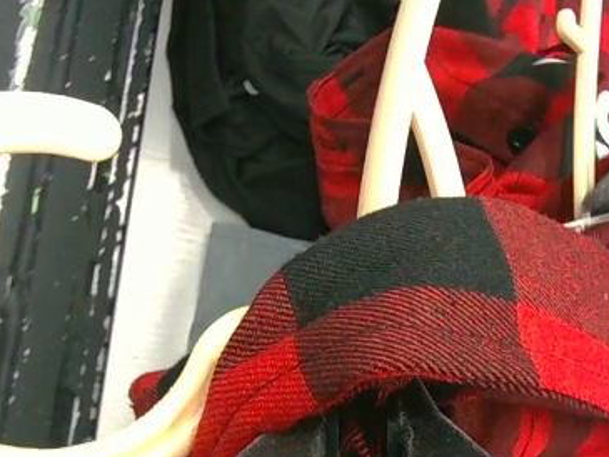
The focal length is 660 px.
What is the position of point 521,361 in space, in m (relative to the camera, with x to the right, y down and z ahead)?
(0.035, 0.021, 0.102)

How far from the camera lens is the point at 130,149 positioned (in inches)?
14.82

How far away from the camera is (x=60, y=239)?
13.79 inches

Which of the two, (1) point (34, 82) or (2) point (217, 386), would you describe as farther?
(1) point (34, 82)

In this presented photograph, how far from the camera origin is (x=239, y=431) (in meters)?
0.098

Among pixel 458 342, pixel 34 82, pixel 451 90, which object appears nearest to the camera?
pixel 458 342

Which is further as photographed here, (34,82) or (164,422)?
(34,82)

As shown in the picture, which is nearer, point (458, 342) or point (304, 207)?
point (458, 342)

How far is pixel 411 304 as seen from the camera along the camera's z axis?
102mm

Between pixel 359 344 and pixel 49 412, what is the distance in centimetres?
27.5

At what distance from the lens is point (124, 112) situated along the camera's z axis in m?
0.380

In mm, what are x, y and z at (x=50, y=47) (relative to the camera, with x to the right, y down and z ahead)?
(-134, -95, 374)

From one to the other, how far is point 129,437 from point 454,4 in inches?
10.82

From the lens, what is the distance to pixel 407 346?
0.097m

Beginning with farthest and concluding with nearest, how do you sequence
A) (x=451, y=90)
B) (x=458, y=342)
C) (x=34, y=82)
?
(x=34, y=82), (x=451, y=90), (x=458, y=342)

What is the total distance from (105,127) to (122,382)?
0.253 metres

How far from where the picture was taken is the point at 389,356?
96 millimetres

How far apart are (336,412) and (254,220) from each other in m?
0.273

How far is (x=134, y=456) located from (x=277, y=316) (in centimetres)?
3.3

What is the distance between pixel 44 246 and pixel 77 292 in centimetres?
2.8

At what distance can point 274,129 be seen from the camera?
1.224 ft

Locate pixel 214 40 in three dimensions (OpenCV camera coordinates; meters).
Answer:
(-0.046, -0.097, 0.359)

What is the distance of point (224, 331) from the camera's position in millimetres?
114
